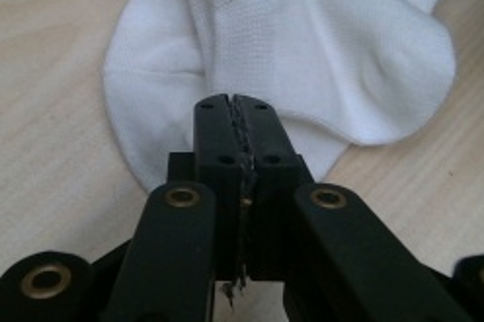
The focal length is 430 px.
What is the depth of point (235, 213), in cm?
7.4
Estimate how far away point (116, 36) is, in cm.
12.5
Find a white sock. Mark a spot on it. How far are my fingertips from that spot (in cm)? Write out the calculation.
Where the fingertips would meet: pixel (231, 139), depth ≈ 11.4 cm
White sock: pixel (276, 14), depth ≈ 10.4 cm
Forward = object depth - fingertip depth = 10.4 - 11.4 = -1.0 cm
Right of the fingertips ≈ 1.0 cm
Down from the fingertips ≈ -3.1 cm
Distance = sqrt(forward^2 + right^2 + down^2) = sqrt((-1.0)^2 + 1.0^2 + (-3.1)^2) = 3.4 cm
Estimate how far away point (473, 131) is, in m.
0.125
